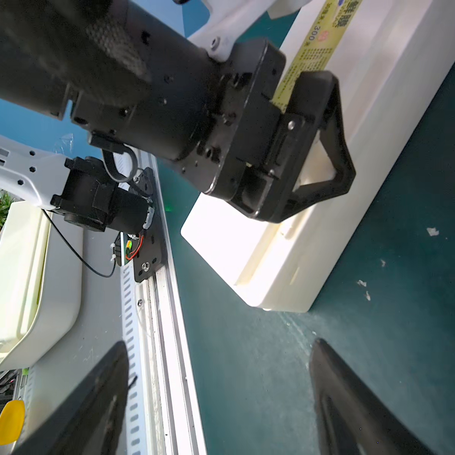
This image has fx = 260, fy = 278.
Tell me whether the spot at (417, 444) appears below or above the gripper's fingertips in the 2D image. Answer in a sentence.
In the 2D image, the spot at (417, 444) is below the gripper's fingertips.
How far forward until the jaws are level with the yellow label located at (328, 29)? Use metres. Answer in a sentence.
Only counting the approach direction, the yellow label located at (328, 29) is forward of the fingertip plane by 0.162 metres.
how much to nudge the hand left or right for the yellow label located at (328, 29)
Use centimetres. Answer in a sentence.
The arm's lateral step to align the jaws with the yellow label located at (328, 29) is 8.3 centimetres to the right.
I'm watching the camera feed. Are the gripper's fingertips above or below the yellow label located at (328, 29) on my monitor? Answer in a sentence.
In the image, the gripper's fingertips are below the yellow label located at (328, 29).
